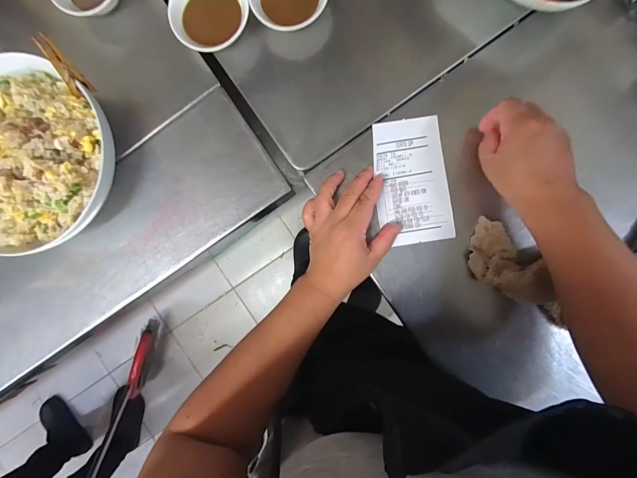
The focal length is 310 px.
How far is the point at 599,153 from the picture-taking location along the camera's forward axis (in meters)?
0.463

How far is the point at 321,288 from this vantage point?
310mm

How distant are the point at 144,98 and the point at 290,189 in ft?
0.655

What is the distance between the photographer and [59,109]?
1.022 ft

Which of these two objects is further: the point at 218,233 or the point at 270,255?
the point at 270,255

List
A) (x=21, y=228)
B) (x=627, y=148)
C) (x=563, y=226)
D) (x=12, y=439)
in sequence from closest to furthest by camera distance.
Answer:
1. (x=563, y=226)
2. (x=21, y=228)
3. (x=627, y=148)
4. (x=12, y=439)

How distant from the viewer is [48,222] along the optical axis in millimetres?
322

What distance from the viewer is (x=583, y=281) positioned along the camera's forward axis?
0.248m

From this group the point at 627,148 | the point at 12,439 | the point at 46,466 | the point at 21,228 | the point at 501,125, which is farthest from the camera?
the point at 12,439

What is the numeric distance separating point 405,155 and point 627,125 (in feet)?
1.123

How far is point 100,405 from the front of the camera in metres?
1.244

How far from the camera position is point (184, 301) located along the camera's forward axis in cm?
118.4

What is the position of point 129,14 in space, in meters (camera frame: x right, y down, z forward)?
(-0.218, -0.258, 0.354)

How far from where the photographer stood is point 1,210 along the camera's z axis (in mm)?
305

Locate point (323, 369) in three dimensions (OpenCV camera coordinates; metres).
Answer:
(0.006, 0.162, 0.385)

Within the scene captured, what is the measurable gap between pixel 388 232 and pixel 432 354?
13.8 centimetres

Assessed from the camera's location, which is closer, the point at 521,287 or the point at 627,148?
the point at 521,287

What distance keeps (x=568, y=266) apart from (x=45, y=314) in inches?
46.57

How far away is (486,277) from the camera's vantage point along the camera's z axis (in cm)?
31.2

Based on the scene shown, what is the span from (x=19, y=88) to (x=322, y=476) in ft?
1.411

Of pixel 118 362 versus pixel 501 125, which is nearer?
pixel 501 125

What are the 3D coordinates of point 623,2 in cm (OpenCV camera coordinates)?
(32.1, -24.8, 32.4)

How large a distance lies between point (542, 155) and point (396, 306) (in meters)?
0.194
